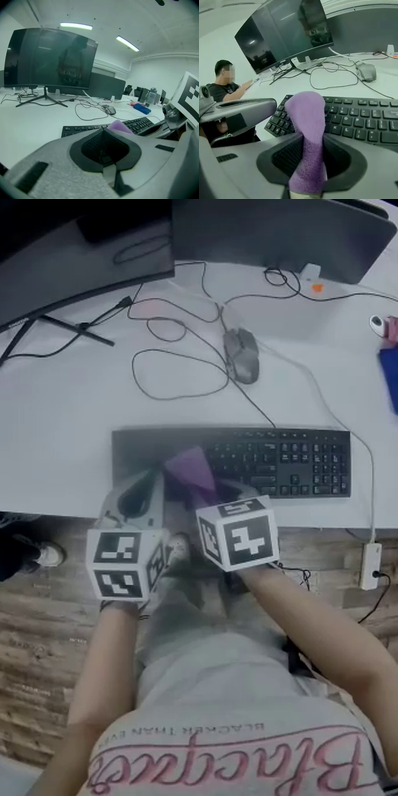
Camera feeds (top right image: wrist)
Q1. Next: depth of the spot at pixel column 276, row 55 minus depth of the spot at pixel column 359, row 94. Give it in millimetres.
A1. The spot at pixel column 276, row 55 is farther by 282 mm.

Q2. Next: depth of the spot at pixel column 277, row 50 minus depth of the purple cloth seen at column 306, row 118. Give it in millimetres.
A2. The spot at pixel column 277, row 50 is farther by 308 mm.

Q3. Next: depth of the spot at pixel column 276, row 72 minus depth of the spot at pixel column 327, row 93. Give it in millimetres.
A3. The spot at pixel column 276, row 72 is farther by 557 mm.

Q4. Next: depth of the spot at pixel column 326, row 90 minus depth of the spot at pixel column 341, row 125. Give it in millimetres.
A4. The spot at pixel column 326, row 90 is farther by 121 mm.

